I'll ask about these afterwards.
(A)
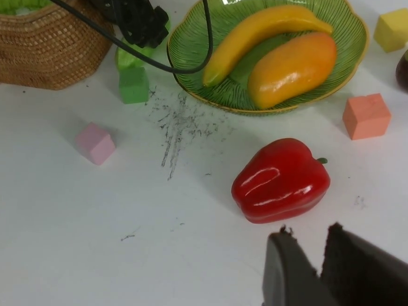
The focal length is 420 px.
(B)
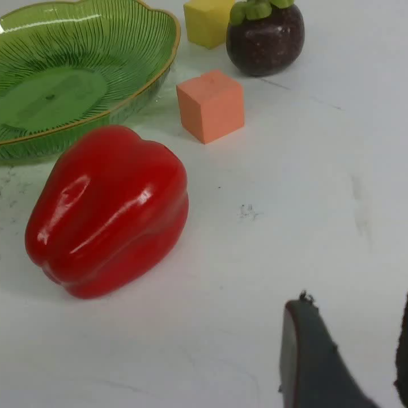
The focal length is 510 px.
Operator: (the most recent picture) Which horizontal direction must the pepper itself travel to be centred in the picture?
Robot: right
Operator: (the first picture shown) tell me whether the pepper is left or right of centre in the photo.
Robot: right
